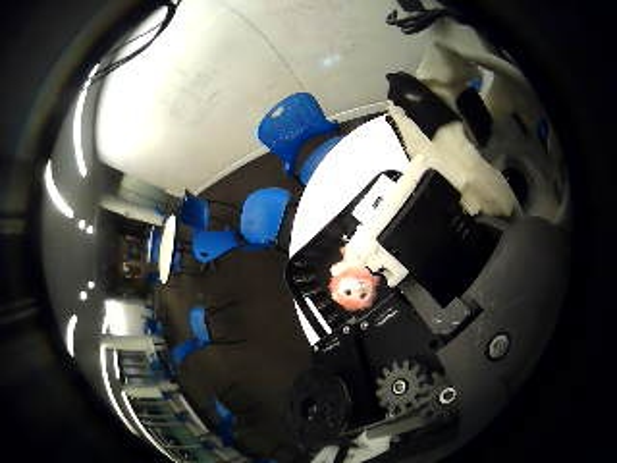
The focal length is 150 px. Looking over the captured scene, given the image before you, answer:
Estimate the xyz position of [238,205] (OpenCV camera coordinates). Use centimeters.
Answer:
(-107.5, -34.9, 214.8)

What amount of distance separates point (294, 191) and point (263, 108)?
4.074 ft

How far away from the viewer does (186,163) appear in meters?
2.22

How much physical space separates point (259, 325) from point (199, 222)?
1340mm

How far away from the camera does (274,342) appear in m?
1.27

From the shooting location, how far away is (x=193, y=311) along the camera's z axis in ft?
4.34

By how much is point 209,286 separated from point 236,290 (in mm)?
763

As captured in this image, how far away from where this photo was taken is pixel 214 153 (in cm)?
216.0

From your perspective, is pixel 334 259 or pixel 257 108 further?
pixel 257 108

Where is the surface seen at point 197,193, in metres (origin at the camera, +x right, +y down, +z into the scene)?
(-2.938, -0.912, 3.299)

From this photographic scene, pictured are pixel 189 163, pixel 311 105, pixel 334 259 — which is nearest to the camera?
pixel 334 259

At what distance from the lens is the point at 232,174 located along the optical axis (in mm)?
2583

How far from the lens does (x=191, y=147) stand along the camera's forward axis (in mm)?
1919

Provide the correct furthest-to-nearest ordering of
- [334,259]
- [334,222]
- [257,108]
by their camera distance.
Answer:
[257,108] → [334,259] → [334,222]

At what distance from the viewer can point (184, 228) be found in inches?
119.61

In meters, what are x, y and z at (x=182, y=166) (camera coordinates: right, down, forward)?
(-2.594, -1.270, 2.291)

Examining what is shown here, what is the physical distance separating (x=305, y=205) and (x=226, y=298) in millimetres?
1982

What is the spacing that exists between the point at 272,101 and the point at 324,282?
211.3 centimetres

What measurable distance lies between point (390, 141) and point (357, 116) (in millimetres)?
1755

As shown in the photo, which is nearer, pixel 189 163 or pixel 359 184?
pixel 359 184

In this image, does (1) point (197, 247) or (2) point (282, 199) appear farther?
(2) point (282, 199)

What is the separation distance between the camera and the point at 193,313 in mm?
1313

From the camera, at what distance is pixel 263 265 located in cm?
162.0
